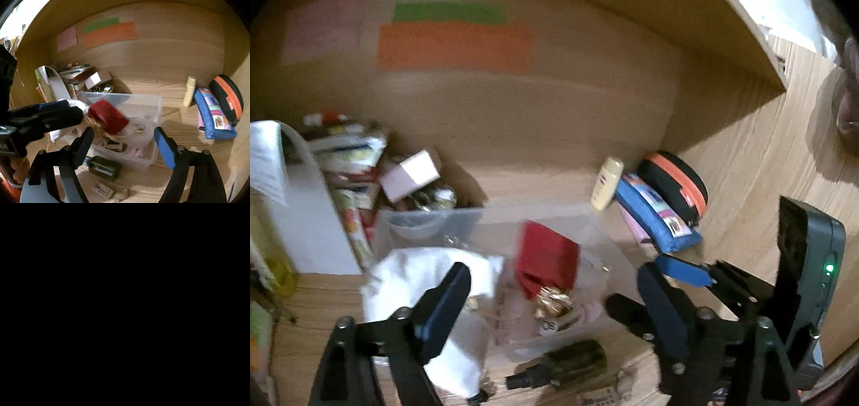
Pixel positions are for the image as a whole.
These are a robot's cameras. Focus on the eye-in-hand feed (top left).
Comparing the dark green bottle @ (104,168) with the small white carton @ (93,81), the nearer to the camera is the dark green bottle.
Measured point to point, the cream bottle @ (190,92) and the dark green bottle @ (104,168) are twenty-nine centimetres apart.
The picture puts the cream bottle @ (190,92) at a depth of twenty-four centimetres.
Measured in 3D, the distance from the surface at (69,125) to the small white carton @ (93,81) is twenty-five centimetres.
In camera coordinates, the surface at (125,89) has a depth of thirty-seven centimetres.
The Euclidean distance from the surface at (128,47) to the surface at (161,52) measures eleven centimetres.
The z-distance from the camera to the surface at (152,112) is twenty-five centimetres.
The surface at (56,168) appears at a camera distance of sixteen centimetres.
